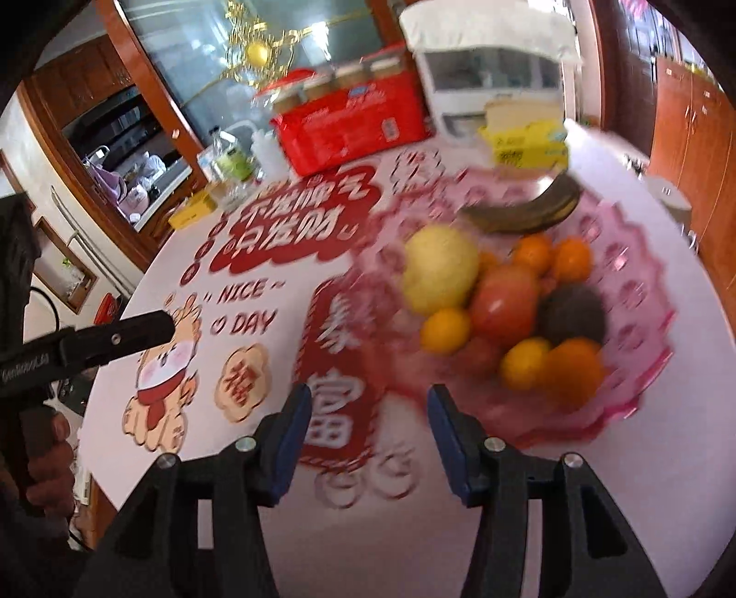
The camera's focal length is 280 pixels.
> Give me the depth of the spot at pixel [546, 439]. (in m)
approx. 0.114m
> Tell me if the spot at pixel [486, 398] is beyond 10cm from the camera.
yep
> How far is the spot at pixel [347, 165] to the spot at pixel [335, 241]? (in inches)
approx. 9.7in
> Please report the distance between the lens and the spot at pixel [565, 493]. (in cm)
approx. 5.1cm
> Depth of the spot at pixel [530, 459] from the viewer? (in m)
approx. 0.069m
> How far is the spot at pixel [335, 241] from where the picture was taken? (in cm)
approx. 36.9cm
